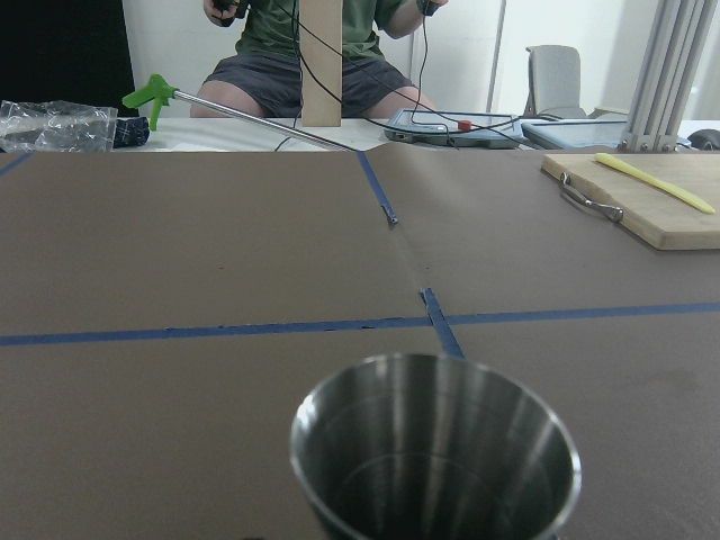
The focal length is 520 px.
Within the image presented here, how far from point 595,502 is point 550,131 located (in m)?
1.07

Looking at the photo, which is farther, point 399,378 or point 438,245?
point 438,245

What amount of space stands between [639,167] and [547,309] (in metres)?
0.34

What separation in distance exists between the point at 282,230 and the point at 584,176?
33.0 centimetres

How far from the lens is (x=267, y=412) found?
0.26 meters

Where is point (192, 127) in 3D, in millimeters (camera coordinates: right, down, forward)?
(-386, -335, 1204)

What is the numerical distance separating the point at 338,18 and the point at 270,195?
791mm

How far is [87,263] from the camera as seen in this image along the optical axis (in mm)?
389

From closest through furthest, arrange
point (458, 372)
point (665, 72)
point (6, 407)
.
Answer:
1. point (458, 372)
2. point (6, 407)
3. point (665, 72)

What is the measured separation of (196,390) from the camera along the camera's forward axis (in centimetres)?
27.0

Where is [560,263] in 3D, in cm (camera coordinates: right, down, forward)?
(15.7, -0.7, 41.1)

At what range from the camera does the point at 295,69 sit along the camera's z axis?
143.4 centimetres

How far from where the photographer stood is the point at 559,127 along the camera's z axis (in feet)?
3.87

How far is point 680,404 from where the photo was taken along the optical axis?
27.0 cm

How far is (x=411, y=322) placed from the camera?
1.085 ft

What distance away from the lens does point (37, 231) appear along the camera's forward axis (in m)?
0.44

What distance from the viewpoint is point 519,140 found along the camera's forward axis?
43.25 inches

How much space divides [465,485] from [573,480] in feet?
0.14

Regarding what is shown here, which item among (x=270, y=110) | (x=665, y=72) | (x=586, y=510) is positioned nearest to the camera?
(x=586, y=510)

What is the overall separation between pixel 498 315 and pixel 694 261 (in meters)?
0.20

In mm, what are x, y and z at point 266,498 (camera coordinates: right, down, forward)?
(-39, 92, 213)

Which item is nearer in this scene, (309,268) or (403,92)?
(309,268)

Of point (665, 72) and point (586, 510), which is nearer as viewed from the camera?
point (586, 510)
